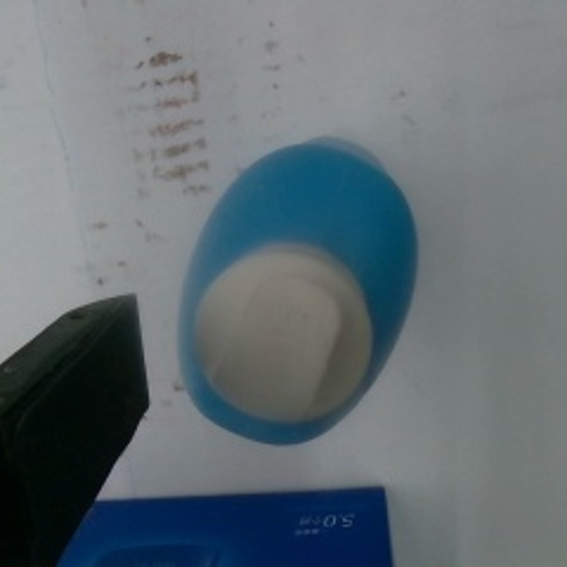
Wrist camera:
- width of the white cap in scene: 3.2 cm
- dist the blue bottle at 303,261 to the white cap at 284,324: 1.3 cm
